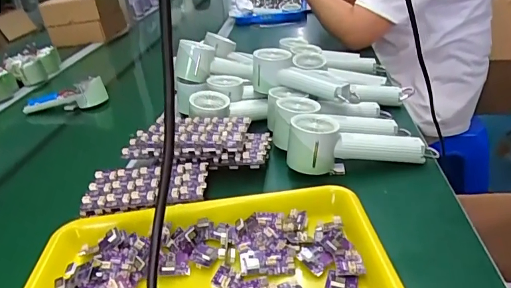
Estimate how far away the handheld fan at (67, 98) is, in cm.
85.5
